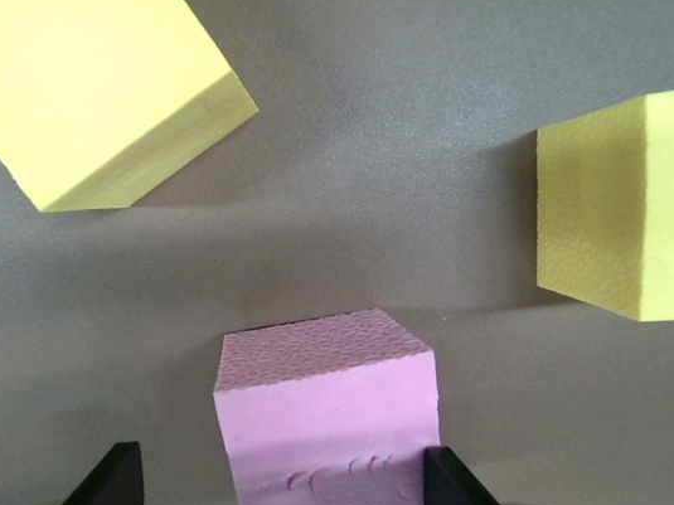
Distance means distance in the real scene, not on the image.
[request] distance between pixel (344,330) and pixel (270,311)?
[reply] 3.5 cm
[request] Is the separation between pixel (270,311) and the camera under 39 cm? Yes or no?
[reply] yes
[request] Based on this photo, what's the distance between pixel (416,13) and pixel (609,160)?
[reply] 8.6 cm
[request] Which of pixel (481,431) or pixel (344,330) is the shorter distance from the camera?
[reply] pixel (344,330)
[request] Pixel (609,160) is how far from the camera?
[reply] 14.1 cm
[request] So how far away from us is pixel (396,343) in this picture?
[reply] 14.7 cm
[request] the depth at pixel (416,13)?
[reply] 17.9 cm
